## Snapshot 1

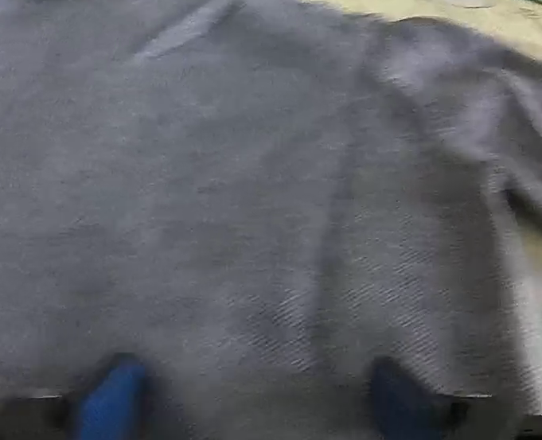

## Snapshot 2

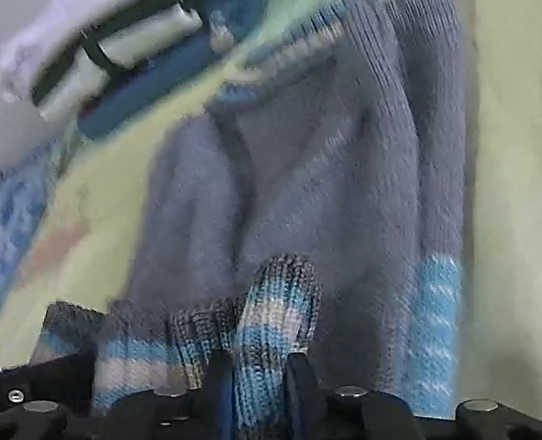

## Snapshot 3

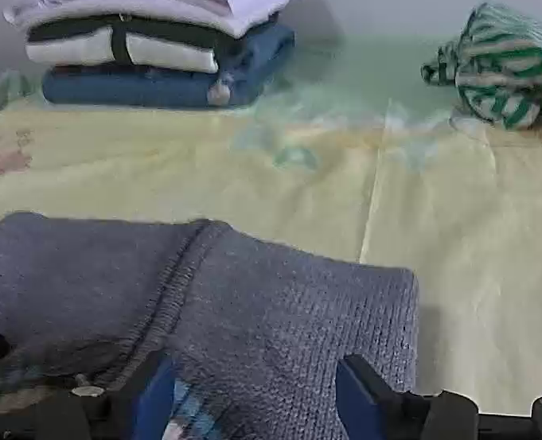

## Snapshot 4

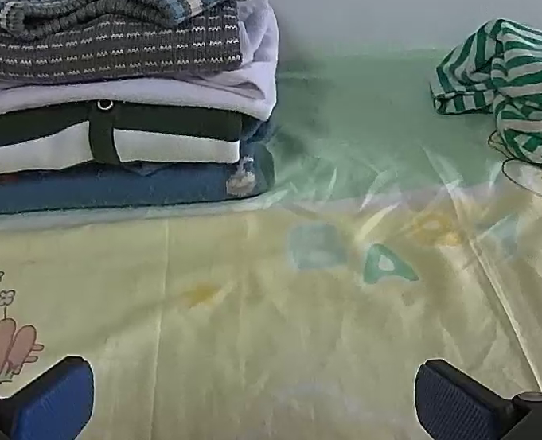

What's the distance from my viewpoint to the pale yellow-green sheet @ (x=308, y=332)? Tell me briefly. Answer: It's 355 mm away.
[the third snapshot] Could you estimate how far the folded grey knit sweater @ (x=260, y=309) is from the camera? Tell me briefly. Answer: It's roughly 224 mm from the lens.
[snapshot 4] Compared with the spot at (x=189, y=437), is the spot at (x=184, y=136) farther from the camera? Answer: yep
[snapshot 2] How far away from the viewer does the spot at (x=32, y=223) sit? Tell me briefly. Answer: Maybe 707 mm.
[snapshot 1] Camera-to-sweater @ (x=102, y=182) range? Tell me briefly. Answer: Around 222 mm.
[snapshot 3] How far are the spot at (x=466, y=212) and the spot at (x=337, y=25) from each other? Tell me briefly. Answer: approx 400 mm
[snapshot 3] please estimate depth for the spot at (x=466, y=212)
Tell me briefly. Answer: The spot at (x=466, y=212) sits about 377 mm away.
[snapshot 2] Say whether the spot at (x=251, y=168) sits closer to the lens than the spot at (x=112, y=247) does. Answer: yep
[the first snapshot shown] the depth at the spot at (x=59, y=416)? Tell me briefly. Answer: Somewhere near 85 mm.
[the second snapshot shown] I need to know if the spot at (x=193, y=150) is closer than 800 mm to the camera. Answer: yep
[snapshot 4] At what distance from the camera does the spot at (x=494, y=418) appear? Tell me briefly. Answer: Roughly 99 mm.
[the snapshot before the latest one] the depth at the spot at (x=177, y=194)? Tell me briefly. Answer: I'd estimate 427 mm.
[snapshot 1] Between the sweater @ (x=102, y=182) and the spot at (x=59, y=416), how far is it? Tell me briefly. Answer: ~147 mm
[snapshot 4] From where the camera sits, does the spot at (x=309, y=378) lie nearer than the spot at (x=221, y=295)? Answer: yep
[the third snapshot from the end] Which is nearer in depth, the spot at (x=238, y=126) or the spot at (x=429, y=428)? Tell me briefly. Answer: The spot at (x=429, y=428) is nearer.
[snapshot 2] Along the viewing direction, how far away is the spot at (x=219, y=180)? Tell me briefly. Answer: 304 mm.
